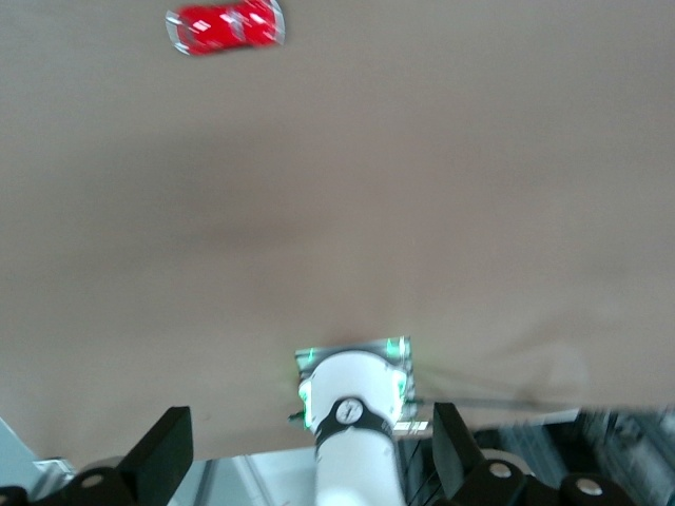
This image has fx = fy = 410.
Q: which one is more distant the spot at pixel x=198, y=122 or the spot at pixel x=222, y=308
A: spot at pixel x=222, y=308
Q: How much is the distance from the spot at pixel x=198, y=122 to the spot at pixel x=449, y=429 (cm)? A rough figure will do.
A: 46
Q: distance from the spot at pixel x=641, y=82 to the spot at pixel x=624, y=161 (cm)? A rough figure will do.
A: 10
